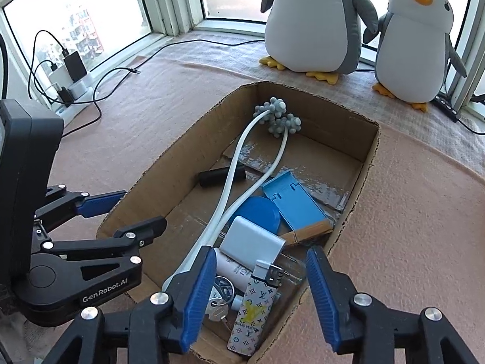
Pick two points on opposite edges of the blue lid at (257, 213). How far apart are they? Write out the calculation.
Real size ≈ 4.2 cm
Opposite edges: (238, 209), (280, 218)
Size in the image = √((280 - 238)² + (218 - 209)²) = 43 px
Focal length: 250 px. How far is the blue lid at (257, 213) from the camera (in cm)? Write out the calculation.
Distance = focal length × real size / size in the image = 250 × 4.2 / 43 = 24.4 cm
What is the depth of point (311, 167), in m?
0.270
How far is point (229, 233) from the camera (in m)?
0.202
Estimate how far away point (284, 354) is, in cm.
17.4
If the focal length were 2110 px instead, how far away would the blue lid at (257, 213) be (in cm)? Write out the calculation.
Distance = focal length × real size / size in the image = 2110 × 4.2 / 43 = 206.1 cm
